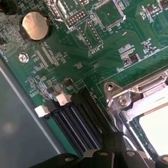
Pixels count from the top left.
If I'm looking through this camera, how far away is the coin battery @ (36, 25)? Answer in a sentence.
It's roughly 15.1 centimeters from the lens.

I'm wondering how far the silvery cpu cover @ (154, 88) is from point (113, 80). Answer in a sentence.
That's roughly 3.0 centimeters.

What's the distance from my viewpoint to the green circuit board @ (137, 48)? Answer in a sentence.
I'd estimate 14.6 centimeters.

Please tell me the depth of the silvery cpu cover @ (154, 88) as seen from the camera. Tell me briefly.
Looks like 14.6 centimeters.

